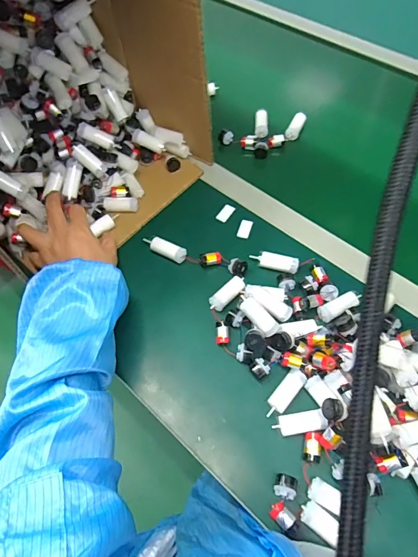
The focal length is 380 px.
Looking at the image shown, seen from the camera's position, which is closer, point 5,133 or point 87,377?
point 87,377

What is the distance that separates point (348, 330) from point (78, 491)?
1.043 ft

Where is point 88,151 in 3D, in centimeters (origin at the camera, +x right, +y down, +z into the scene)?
(-16.8, -17.7, 53.2)

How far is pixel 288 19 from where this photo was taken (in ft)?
2.734

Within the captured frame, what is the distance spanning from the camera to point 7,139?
0.489 m

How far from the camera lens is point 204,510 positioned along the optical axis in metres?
0.469

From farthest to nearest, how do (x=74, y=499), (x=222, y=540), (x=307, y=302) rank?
(x=307, y=302) → (x=222, y=540) → (x=74, y=499)

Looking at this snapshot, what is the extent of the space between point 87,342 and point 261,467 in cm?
21.8

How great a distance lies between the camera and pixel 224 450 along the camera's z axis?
15.91 inches

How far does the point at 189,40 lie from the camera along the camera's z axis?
1.498 ft

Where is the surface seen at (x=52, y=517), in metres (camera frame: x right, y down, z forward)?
(-0.109, 0.167, 0.266)

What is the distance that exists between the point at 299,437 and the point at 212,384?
108mm

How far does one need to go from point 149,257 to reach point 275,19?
66.2cm

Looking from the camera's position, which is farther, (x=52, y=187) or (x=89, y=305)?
(x=52, y=187)

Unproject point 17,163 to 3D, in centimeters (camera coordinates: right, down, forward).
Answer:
(-26.4, -15.8, 52.5)

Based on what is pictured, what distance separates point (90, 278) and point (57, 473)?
20.3 cm

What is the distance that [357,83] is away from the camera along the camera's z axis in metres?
0.815

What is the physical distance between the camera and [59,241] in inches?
18.26

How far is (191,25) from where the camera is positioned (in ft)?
1.435

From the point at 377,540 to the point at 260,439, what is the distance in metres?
0.141

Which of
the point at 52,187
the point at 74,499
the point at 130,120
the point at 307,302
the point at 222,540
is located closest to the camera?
the point at 74,499

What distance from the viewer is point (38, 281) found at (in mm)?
434

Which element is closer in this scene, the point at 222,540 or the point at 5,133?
the point at 222,540
